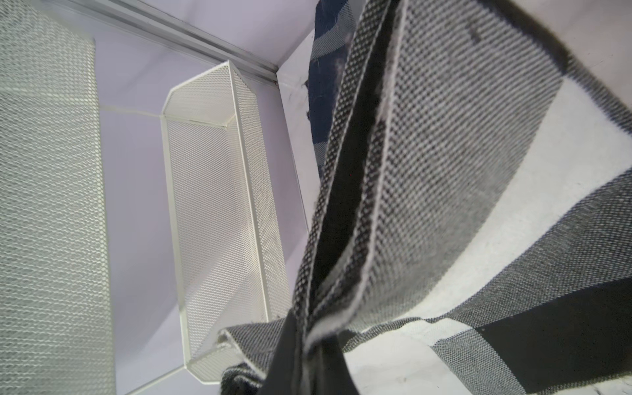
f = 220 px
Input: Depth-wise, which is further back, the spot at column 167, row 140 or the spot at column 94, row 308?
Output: spot at column 167, row 140
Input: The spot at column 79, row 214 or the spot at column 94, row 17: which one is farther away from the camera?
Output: spot at column 94, row 17
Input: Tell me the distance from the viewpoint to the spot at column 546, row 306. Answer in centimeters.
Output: 15
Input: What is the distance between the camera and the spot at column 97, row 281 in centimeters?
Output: 17
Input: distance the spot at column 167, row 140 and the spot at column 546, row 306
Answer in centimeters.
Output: 43
